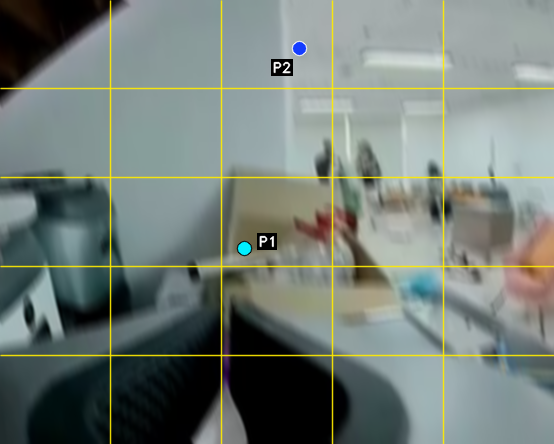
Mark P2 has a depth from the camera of 342 cm.
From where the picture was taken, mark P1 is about 133 cm away.
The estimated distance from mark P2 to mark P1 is 311 cm.
